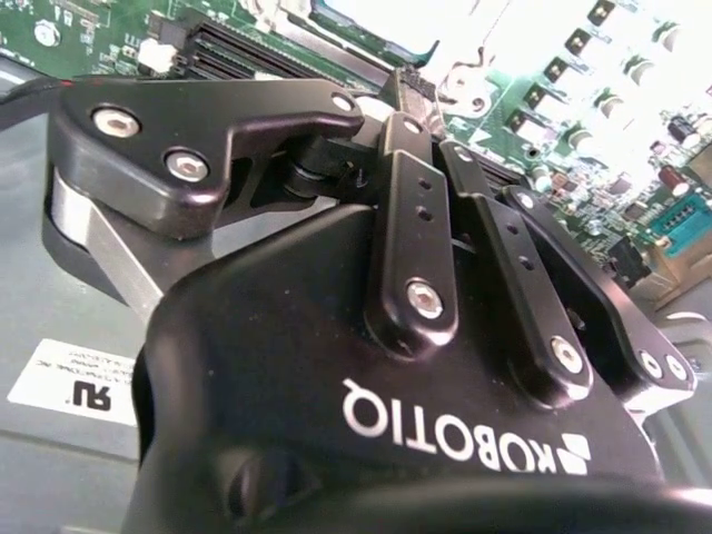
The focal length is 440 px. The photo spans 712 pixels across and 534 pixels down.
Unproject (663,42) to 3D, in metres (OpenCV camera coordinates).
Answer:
(0.104, -0.073, 0.146)

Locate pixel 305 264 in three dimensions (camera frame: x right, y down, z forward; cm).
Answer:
(-0.9, 0.1, 8.1)

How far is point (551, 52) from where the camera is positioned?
0.147m

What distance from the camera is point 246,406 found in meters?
0.058

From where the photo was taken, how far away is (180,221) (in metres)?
0.082

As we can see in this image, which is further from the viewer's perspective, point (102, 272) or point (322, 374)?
point (102, 272)

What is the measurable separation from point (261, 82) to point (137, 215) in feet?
0.173

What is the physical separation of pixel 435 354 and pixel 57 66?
6.13 inches

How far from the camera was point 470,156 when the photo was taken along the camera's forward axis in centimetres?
14.2

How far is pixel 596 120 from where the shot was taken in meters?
0.162

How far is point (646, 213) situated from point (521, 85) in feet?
0.282

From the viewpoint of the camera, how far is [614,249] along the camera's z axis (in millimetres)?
201

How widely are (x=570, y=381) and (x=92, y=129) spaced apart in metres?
0.098

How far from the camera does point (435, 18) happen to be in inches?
5.44

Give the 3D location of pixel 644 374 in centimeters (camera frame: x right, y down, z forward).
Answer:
(6.4, 2.5, 9.6)

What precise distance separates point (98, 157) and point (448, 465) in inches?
3.08

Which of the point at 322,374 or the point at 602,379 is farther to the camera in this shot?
the point at 602,379

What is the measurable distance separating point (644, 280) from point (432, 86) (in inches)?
5.07

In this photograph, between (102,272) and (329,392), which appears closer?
(329,392)

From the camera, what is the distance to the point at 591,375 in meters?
0.084

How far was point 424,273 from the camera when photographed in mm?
84
